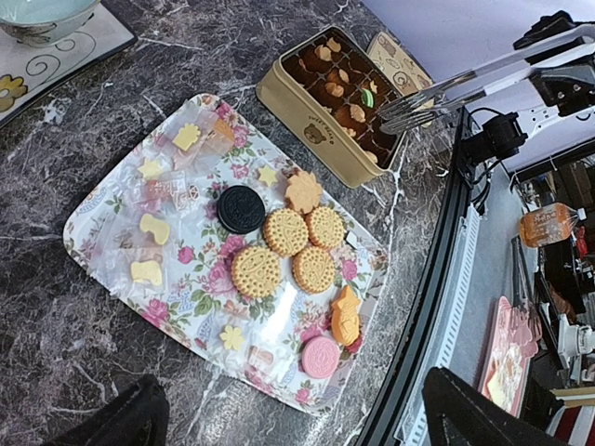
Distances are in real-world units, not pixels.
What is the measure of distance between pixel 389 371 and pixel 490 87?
1.092 ft

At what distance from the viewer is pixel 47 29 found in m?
0.179

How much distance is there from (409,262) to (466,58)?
60.3 centimetres

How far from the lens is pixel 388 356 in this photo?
358 mm

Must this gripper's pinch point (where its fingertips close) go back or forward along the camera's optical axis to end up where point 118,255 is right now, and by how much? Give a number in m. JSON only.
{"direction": "forward", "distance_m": 0.130}

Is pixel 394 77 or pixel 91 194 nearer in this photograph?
pixel 91 194

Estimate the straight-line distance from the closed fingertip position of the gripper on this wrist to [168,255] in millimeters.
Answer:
189

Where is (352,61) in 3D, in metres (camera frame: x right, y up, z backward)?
(0.092, 0.237, -0.418)

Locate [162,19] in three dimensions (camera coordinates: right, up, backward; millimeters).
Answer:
(-157, 252, -317)

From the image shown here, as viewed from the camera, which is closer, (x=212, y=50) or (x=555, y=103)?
(x=555, y=103)

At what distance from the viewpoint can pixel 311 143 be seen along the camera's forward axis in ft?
1.219

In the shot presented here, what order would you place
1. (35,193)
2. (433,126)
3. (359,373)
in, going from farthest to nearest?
1. (433,126)
2. (359,373)
3. (35,193)

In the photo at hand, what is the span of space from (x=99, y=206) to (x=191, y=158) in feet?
0.303

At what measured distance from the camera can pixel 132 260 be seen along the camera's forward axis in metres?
0.227

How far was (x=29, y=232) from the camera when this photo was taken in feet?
0.645

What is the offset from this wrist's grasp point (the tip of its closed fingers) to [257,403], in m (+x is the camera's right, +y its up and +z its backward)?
(-0.031, -0.110, -0.168)

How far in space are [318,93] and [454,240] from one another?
349mm

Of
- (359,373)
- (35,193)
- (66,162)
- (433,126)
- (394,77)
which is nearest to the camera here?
(35,193)

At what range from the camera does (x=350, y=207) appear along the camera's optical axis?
390 millimetres

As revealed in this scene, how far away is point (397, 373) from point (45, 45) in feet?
1.805

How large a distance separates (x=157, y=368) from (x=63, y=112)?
24.3 centimetres

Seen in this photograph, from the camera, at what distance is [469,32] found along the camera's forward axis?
60.3 centimetres

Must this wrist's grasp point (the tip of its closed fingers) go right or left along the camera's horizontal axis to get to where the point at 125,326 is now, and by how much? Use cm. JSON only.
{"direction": "left", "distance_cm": 13.3}

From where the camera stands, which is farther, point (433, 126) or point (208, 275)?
point (433, 126)

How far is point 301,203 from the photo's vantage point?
331 mm

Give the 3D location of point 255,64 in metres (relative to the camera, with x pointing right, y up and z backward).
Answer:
(-0.044, 0.205, -0.374)

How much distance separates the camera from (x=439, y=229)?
492 mm
